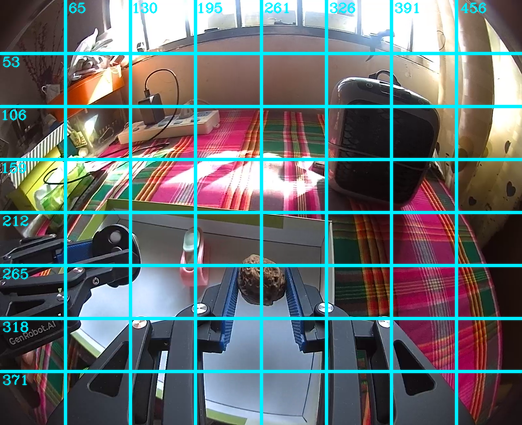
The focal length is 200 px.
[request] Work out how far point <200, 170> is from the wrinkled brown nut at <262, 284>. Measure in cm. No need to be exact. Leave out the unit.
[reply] 21
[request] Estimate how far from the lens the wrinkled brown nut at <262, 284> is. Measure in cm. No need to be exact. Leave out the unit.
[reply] 10
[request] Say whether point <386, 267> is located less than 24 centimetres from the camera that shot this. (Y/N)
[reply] Y
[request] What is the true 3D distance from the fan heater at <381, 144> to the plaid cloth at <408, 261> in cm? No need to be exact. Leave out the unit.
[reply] 12
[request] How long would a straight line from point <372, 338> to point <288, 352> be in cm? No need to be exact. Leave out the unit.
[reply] 8
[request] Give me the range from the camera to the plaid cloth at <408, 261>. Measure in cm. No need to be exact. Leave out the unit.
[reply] 16
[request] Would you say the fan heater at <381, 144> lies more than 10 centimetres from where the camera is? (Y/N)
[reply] Y
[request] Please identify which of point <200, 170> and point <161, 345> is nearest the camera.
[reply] point <161, 345>
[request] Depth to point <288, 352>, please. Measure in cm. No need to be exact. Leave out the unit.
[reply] 12
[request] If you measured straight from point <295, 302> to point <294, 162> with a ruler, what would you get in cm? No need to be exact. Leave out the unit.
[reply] 22
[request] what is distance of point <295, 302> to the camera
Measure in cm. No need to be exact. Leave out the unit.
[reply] 8
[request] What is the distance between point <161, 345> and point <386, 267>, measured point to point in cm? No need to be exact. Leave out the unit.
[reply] 19
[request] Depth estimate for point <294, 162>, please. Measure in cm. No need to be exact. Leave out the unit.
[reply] 27
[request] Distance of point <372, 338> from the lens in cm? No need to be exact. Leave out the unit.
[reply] 6
